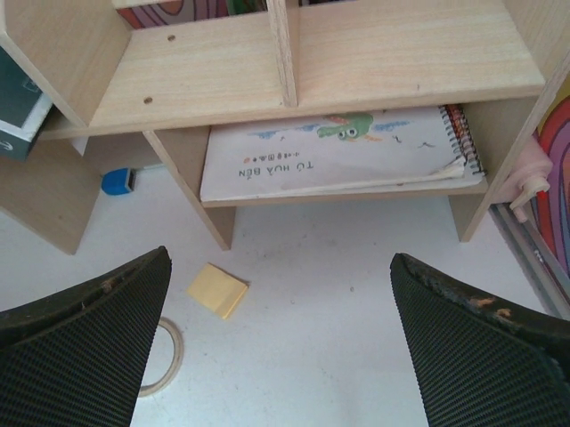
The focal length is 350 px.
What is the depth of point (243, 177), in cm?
39.6
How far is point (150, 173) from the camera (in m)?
0.611
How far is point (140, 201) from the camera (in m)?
0.582
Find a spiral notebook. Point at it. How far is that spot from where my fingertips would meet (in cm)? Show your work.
Where the fingertips would meet: pixel (280, 258), depth ~ 14.9 cm
Spiral notebook: pixel (412, 149), depth ~ 37.5 cm
Ahead = object depth - fingertip depth = 37.5 - 14.9 = 22.6 cm
Right of the fingertips ~ 13.9 cm
Down from the fingertips ~ -9.0 cm
Distance = sqrt(ahead**2 + right**2 + down**2) = sqrt(22.6**2 + 13.9**2 + (-9.0)**2) = 28.0 cm
